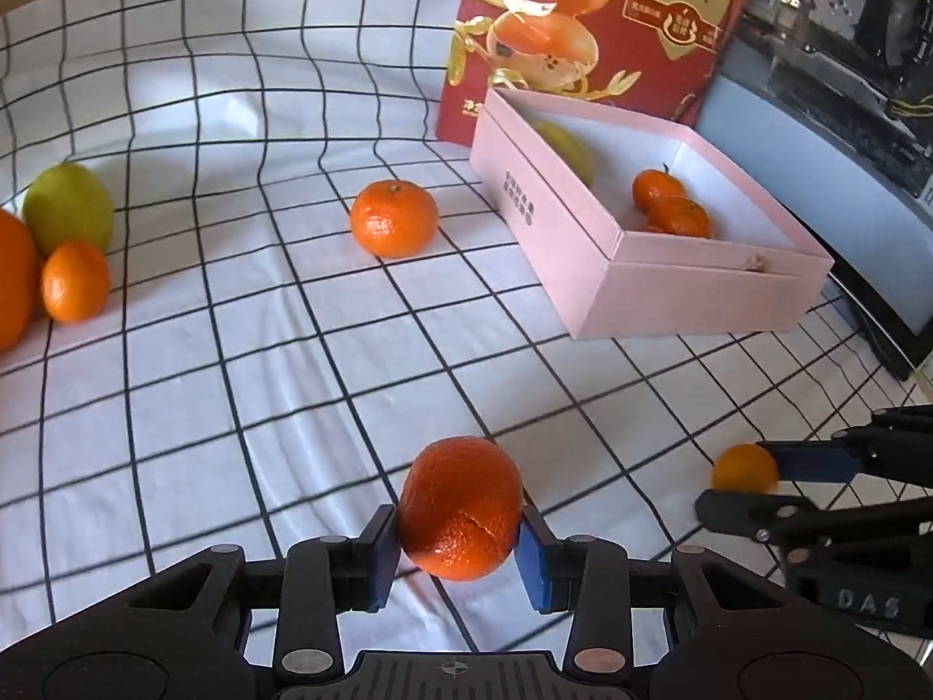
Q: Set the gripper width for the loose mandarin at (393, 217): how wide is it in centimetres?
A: approx. 4.7 cm
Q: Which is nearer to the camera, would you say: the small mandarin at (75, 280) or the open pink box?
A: the small mandarin
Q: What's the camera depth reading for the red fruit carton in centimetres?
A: approx. 29.2 cm
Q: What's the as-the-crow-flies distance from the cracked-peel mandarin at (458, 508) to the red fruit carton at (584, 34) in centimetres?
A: approx. 35.8 cm
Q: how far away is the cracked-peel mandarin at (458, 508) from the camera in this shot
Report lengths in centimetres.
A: approx. 12.7 cm
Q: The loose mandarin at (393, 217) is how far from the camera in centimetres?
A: approx. 23.9 cm
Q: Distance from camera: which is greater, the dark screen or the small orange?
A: the dark screen
